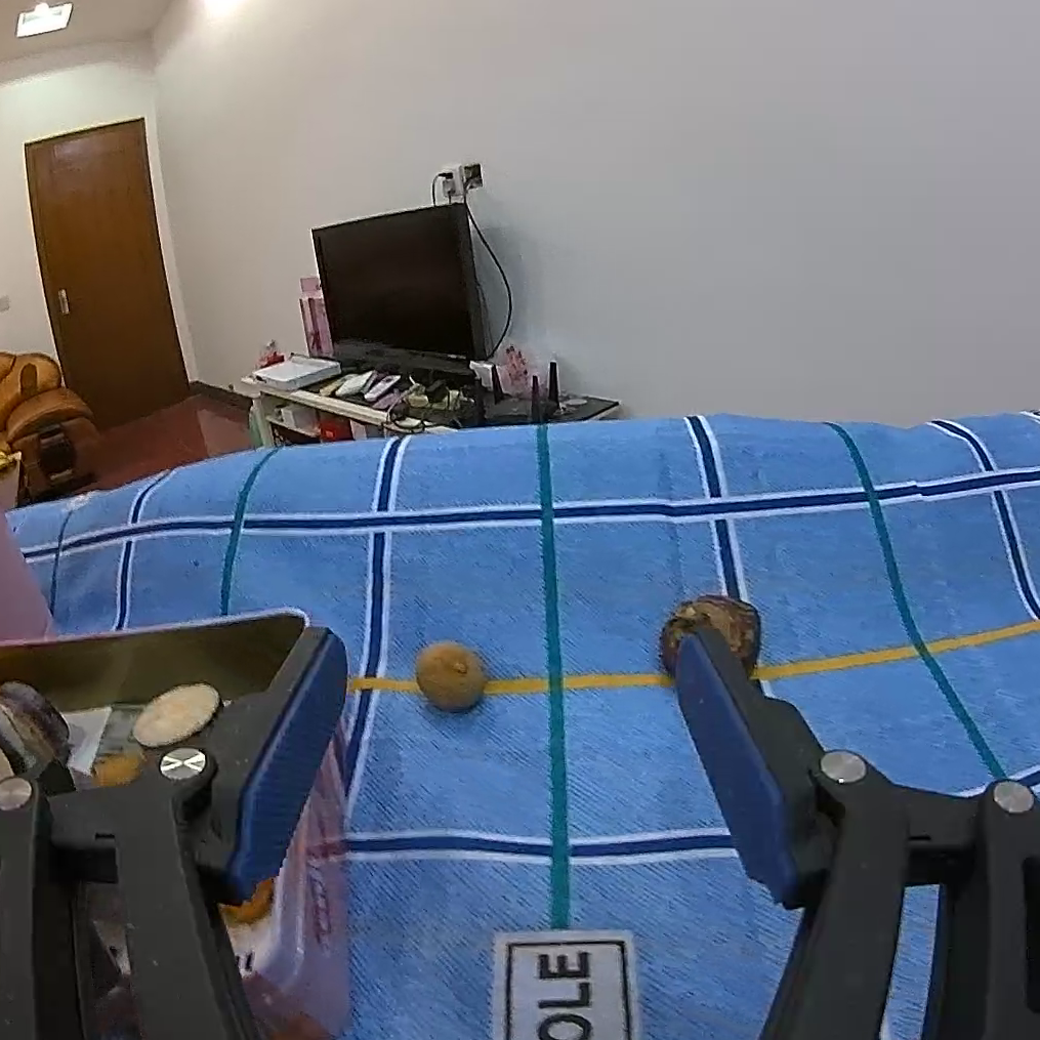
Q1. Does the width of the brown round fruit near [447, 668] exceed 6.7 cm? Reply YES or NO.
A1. NO

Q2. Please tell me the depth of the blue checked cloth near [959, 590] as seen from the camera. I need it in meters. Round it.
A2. 0.24 m

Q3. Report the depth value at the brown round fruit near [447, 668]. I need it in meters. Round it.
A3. 0.23 m

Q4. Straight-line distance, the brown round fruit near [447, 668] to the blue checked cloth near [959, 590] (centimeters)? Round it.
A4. 24 cm

